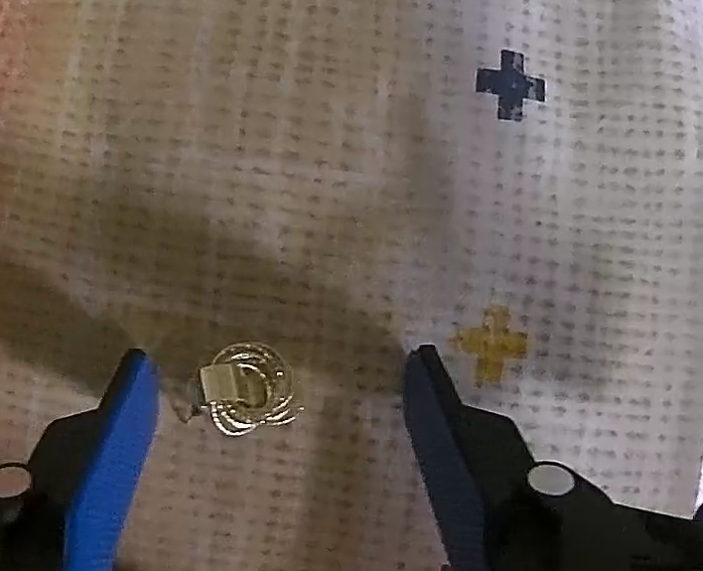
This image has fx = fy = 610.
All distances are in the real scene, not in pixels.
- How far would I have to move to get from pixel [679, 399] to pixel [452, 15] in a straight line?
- Straight-line distance, pixel [679, 399] to pixel [452, 15]: 3.9 in.
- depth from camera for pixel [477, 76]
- Looking through the camera, pixel [477, 76] is about 4.9 in away.
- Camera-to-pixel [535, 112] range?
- From the look of it, pixel [535, 112] is 5.0 in from the camera.
